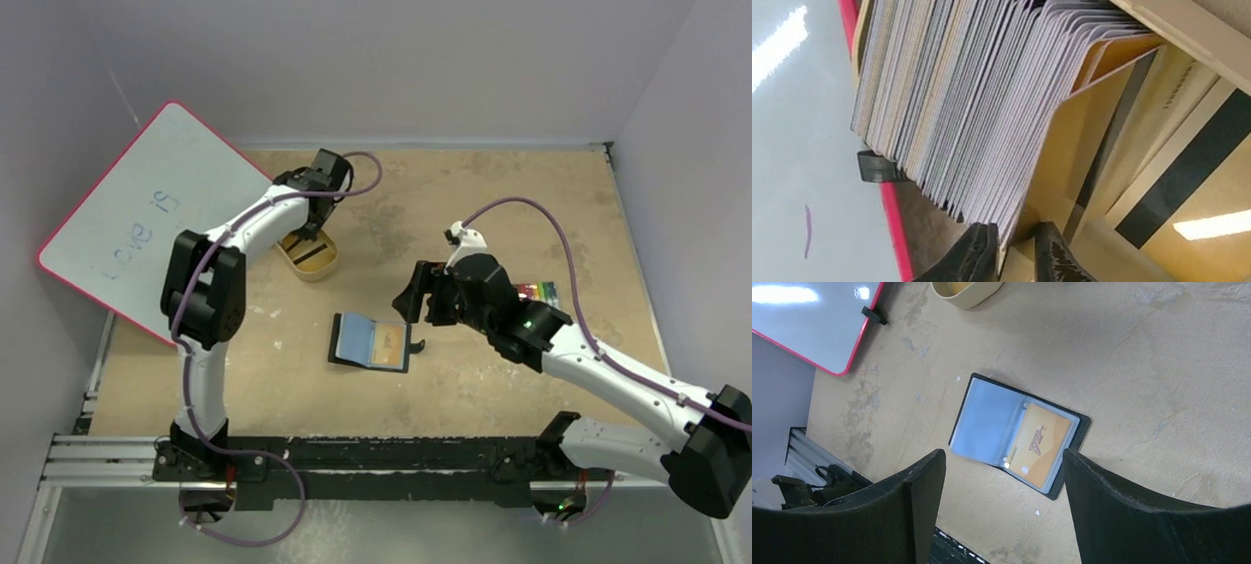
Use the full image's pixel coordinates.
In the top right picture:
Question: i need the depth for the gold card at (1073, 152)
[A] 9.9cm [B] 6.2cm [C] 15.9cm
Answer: C

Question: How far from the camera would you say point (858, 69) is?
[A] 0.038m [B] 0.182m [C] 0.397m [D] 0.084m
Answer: B

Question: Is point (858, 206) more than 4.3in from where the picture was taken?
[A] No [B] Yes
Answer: B

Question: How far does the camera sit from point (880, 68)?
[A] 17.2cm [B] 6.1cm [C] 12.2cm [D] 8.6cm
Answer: A

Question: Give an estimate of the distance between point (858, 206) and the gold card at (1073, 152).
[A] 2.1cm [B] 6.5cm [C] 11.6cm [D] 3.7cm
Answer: C

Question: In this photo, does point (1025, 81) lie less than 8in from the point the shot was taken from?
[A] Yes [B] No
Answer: A

